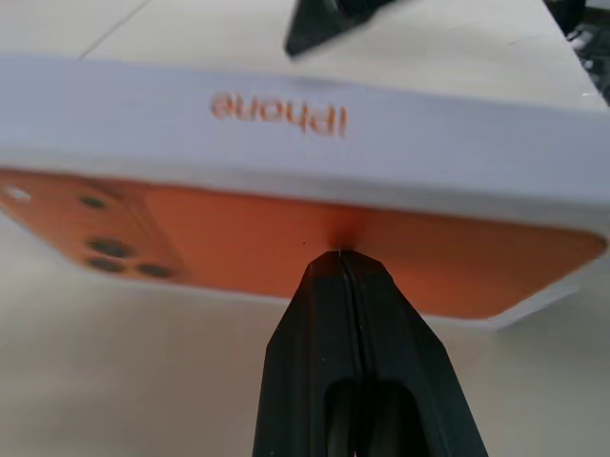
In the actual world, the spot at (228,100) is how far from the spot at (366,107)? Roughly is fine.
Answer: 3 centimetres
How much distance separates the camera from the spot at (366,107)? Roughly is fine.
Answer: 7 centimetres
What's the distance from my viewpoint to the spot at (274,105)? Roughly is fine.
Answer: 7 centimetres
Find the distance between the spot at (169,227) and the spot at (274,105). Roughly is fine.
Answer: 4 centimetres
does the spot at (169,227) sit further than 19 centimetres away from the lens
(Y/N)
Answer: N
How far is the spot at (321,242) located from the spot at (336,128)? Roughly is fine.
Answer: 3 centimetres
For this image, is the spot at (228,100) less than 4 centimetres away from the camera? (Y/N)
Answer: N
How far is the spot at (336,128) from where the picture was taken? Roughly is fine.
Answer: 7 centimetres
